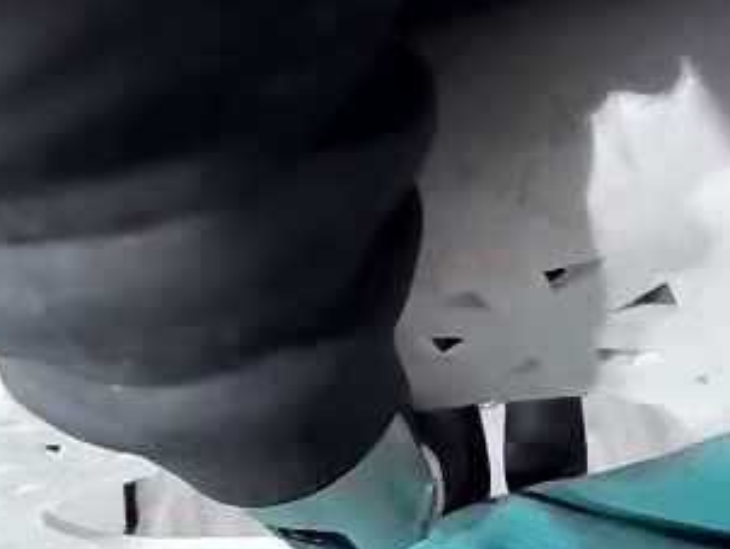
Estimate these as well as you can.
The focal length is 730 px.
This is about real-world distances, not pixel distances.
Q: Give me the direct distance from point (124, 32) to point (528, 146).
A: 3.8 cm
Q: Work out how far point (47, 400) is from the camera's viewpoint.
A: 7.1 cm
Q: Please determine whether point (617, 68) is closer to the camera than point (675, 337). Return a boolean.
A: true
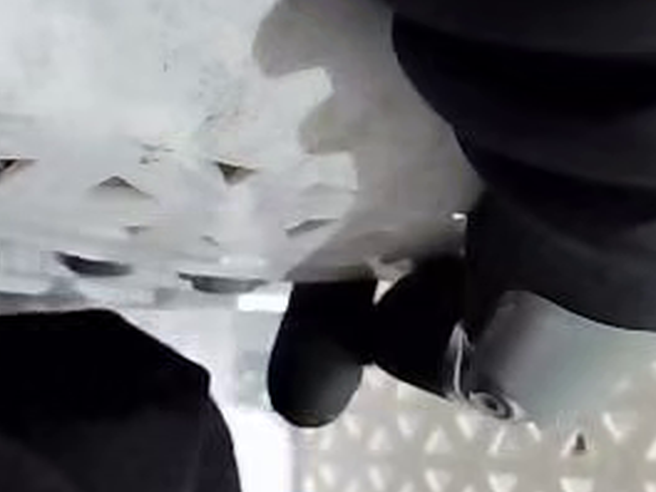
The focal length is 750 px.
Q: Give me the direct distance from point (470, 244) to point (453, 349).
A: 2.3 cm
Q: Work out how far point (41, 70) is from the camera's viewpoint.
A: 6.0 cm
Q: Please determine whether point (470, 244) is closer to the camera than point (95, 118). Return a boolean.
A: false
